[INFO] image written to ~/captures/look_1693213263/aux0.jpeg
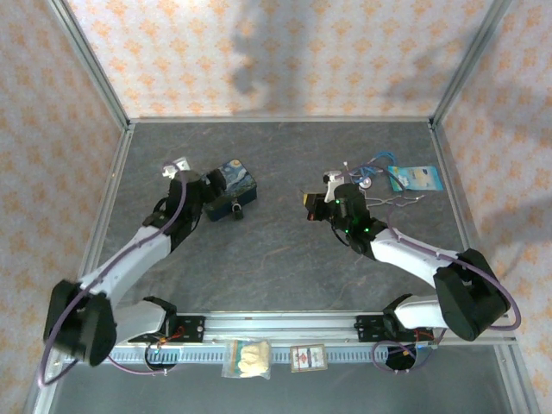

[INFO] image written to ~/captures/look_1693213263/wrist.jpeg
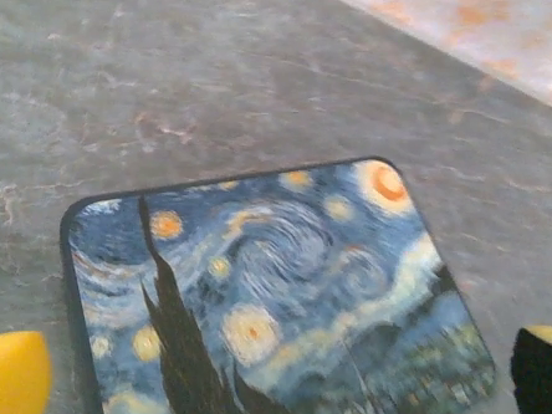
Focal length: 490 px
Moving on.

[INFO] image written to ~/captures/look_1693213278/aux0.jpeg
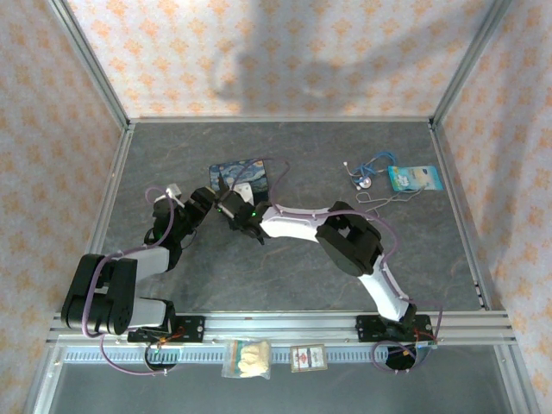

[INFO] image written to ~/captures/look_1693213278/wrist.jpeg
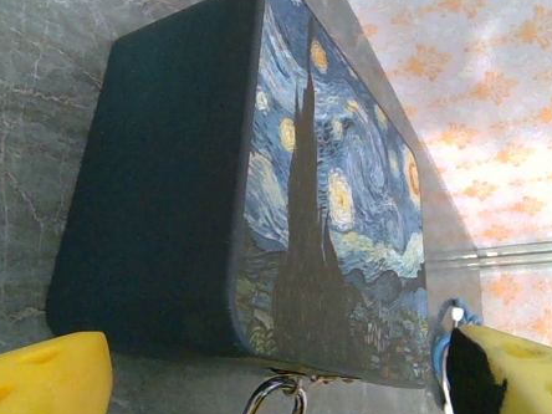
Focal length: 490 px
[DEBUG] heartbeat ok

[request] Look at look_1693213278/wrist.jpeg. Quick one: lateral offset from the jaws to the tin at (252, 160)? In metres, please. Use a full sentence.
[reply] In the left-right direction, the tin at (252, 160) is displaced from the claw by 0.007 m left.
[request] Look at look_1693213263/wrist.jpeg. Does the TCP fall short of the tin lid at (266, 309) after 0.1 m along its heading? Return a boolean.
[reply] false
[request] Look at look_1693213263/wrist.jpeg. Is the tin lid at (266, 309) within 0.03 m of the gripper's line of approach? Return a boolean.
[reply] false
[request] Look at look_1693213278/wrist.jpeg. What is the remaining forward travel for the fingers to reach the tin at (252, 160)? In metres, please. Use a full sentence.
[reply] Looking down the gripper's axis, the fingertips are behind the tin at (252, 160) by 0.053 m.
